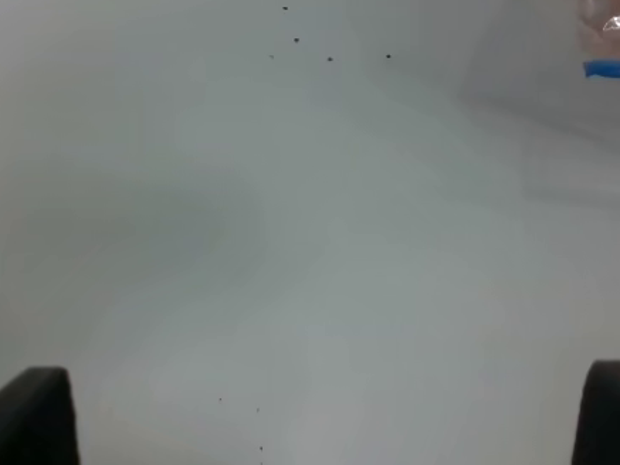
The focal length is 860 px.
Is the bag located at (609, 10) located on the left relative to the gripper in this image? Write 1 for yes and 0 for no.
0
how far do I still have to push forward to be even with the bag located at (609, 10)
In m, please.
0.388 m.
